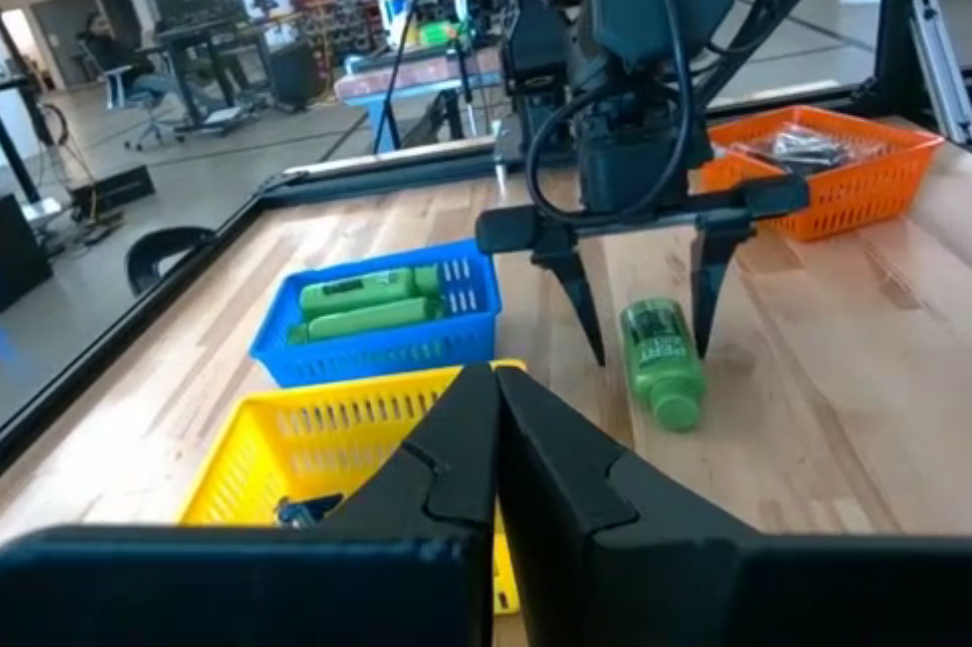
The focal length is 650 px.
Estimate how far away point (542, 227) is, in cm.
39.0
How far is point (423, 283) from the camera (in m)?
0.464
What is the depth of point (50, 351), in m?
2.726
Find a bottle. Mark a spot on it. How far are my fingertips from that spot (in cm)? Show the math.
Where the fingertips would meet: pixel (494, 409), depth: about 11.0 cm
Bottle: pixel (662, 361), depth: about 35.7 cm
Forward = object depth - fingertip depth = 35.7 - 11.0 = 24.7 cm
Right of the fingertips: about 11.6 cm
Down from the fingertips: about 1.7 cm
Straight-line distance = sqrt(forward^2 + right^2 + down^2) = sqrt(24.7^2 + 11.6^2 + 1.7^2) = 27.3 cm
